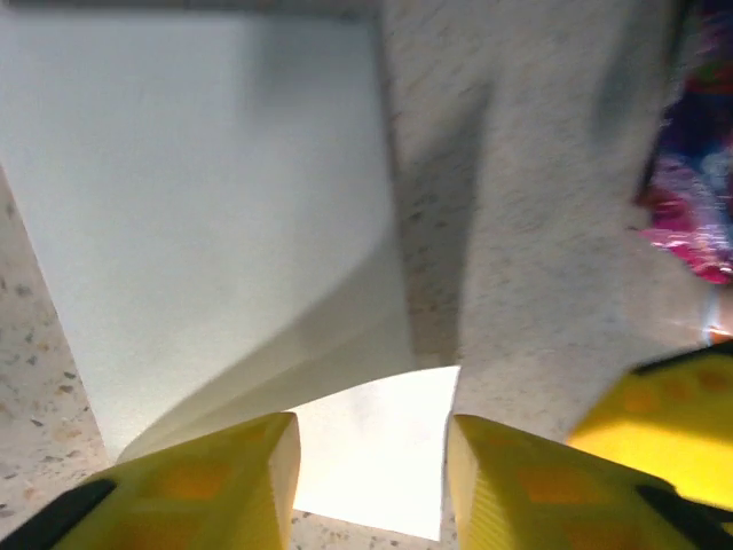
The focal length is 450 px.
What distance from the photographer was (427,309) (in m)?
0.165

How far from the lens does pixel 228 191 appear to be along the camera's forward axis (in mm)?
116

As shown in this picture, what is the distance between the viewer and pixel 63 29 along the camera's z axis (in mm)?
92

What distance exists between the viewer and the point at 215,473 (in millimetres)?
71

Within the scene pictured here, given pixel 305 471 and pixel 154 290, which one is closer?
pixel 154 290

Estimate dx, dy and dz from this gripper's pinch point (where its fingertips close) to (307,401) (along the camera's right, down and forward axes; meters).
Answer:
(-0.020, 0.005, 0.046)

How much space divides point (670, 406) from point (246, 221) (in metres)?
0.144

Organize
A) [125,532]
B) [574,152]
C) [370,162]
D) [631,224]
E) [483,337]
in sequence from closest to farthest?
[125,532] → [370,162] → [483,337] → [574,152] → [631,224]

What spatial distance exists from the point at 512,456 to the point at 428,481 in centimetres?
11.9

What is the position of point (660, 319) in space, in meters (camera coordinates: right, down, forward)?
(0.194, 0.030, 0.291)

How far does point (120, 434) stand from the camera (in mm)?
109

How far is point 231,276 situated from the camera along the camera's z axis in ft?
0.394

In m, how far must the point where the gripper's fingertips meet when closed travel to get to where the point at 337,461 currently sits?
0.064

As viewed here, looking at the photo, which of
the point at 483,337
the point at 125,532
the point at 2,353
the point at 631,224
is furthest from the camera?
the point at 631,224

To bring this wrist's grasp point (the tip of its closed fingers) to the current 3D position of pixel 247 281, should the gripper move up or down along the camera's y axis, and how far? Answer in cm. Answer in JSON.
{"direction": "up", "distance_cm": 3.2}

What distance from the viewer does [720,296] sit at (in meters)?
0.331

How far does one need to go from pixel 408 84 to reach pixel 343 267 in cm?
6.4

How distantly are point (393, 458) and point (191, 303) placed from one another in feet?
0.314

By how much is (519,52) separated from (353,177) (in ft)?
0.311

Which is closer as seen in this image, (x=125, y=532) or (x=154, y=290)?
(x=125, y=532)

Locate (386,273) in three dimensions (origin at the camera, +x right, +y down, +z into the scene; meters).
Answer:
(0.007, 0.000, 0.151)

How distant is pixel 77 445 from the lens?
0.103 metres

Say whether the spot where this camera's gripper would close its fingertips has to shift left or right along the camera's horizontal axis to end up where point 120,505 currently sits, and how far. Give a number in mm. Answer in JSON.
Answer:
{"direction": "left", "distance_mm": 34}

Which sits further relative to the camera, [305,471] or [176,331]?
[305,471]

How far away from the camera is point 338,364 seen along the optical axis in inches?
5.68

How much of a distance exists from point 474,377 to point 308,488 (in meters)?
0.081

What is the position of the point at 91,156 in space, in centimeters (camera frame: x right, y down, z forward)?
(-6.1, -2.6, 9.8)
